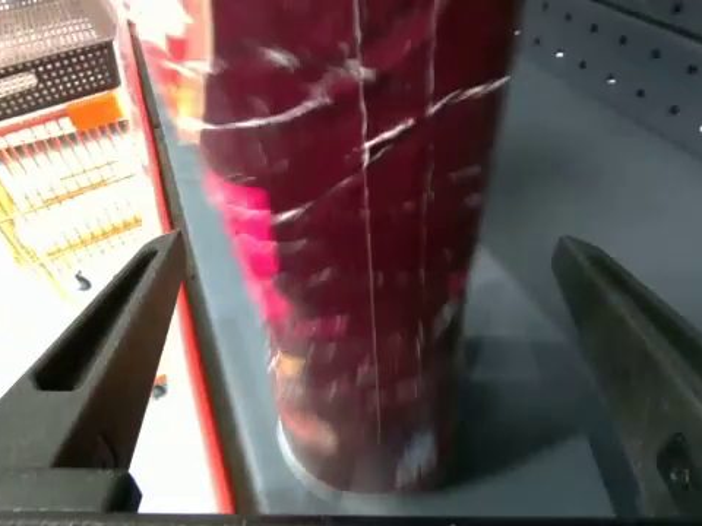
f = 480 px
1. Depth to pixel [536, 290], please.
22.8cm
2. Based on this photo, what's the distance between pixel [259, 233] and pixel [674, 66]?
29.9cm
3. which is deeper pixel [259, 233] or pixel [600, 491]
Pixel [600, 491]
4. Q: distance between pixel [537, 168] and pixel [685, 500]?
23.9cm
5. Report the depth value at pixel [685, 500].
7.8cm
